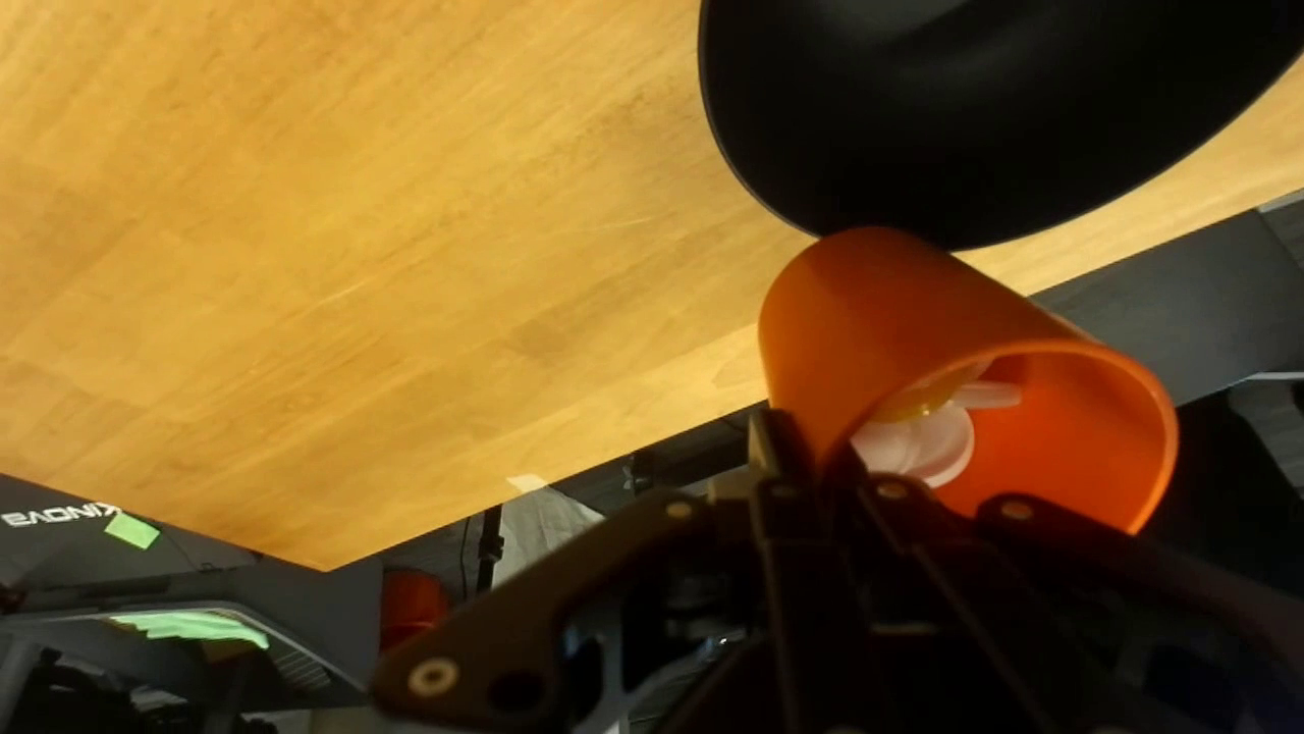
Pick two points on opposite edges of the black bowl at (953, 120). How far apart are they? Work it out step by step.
True size: about 15.4 cm
Opposite edges: (711, 124), (1225, 124)
Size in the image = 1225 - 711 = 514 px
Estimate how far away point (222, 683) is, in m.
2.20
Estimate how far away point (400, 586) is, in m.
2.62
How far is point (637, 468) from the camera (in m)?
2.02
